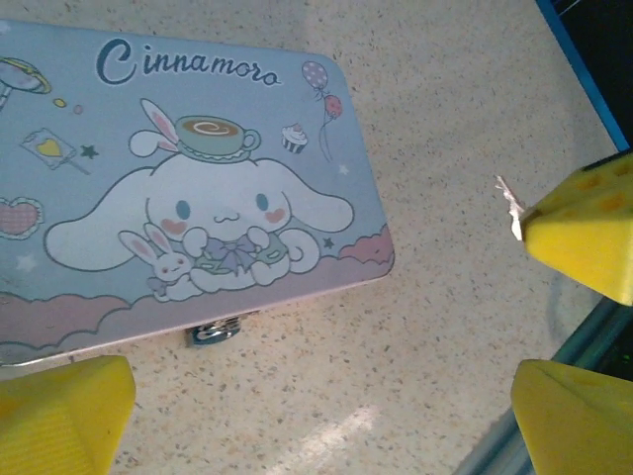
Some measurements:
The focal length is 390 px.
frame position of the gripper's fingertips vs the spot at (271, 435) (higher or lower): higher
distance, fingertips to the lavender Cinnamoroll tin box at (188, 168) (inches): 4.3
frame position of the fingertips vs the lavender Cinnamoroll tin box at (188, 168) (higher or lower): lower
